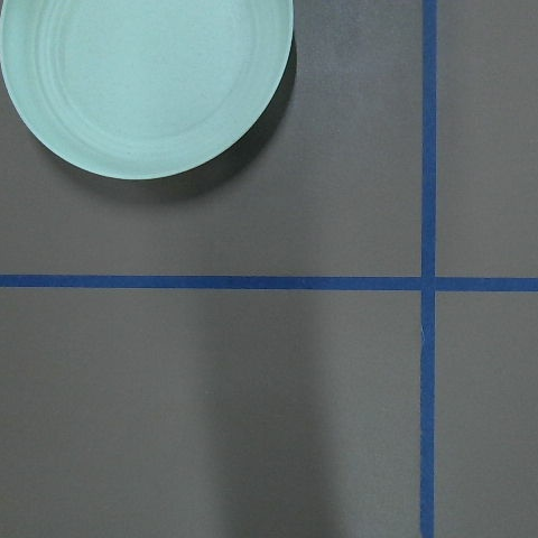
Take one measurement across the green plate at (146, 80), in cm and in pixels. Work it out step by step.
Real size ≈ 20.8 cm
Edge pixels: (7, 90), (276, 90)
Size in pixels = 276 - 7 = 269 px
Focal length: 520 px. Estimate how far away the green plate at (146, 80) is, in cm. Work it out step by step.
Distance = focal length * real size / size in pixels = 520 * 20.8 / 269 = 40.2 cm
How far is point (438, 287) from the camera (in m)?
0.384
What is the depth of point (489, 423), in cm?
37.8
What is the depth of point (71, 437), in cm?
41.6
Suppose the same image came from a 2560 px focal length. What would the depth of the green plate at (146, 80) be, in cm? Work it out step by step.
Distance = focal length * real size / size in pixels = 2560 * 20.8 / 269 = 197.9 cm
